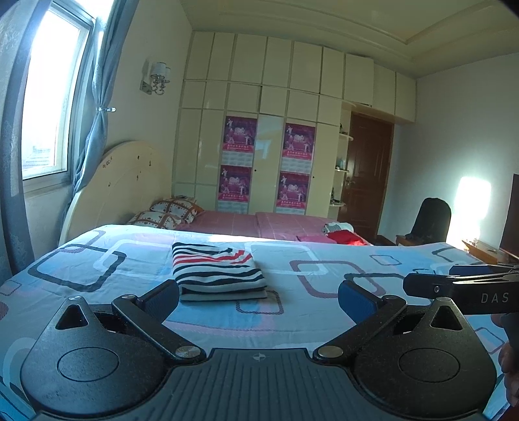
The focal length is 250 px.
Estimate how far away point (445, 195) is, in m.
2.475
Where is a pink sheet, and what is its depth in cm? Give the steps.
Pixel: (285, 227)
Edges: (257, 225), (322, 230)
Apparent span = sqrt((322 - 257)^2 + (230 - 225)^2) = 65 px
Actual span ≈ 57.9 cm
Depth = focal length * actual span / apparent span = 250 * 57.9 / 65 = 222.7 cm
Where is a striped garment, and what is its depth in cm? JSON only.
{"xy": [206, 272], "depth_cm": 58.1}
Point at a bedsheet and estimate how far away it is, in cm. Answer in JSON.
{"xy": [109, 262], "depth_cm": 62.3}
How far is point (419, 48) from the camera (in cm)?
197.0
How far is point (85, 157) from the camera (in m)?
1.010
